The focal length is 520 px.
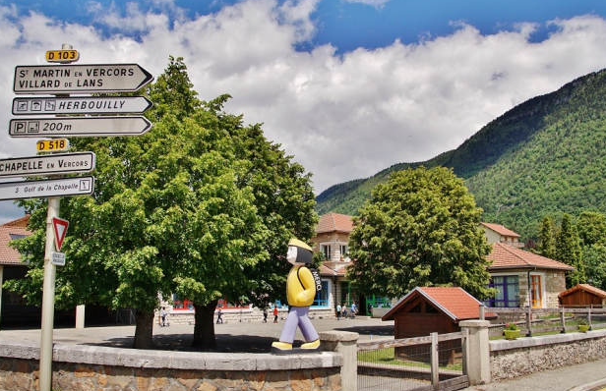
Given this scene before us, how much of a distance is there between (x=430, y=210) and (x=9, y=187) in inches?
812

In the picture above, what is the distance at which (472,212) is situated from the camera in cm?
2563

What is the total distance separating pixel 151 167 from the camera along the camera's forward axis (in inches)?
533

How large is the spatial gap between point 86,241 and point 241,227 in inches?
157

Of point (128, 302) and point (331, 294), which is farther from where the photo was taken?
point (331, 294)

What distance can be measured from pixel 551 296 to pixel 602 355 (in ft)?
68.9

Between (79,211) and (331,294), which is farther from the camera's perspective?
(331,294)

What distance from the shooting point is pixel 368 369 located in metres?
8.36

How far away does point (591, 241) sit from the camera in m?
69.2

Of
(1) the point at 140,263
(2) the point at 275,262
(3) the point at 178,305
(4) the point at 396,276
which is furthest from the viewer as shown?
(3) the point at 178,305

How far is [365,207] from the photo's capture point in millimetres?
27279

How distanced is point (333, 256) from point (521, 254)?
15127 mm

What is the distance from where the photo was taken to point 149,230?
39.3ft

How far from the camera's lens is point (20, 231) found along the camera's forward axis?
28393mm

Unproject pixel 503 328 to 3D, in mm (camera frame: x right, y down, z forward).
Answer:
(5182, 3455, 13406)

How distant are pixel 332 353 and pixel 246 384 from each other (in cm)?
135

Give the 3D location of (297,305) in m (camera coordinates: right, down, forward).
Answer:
(-0.09, 1.81, 8.47)

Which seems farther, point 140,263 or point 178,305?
point 178,305

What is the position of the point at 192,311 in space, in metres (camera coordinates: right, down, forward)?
(-6.93, 7.30, 32.08)

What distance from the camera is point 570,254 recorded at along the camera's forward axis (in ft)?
172

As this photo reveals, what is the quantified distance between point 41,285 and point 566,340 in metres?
14.4

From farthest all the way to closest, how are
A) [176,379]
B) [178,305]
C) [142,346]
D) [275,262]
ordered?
[178,305], [275,262], [142,346], [176,379]

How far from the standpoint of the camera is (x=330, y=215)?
4730 centimetres
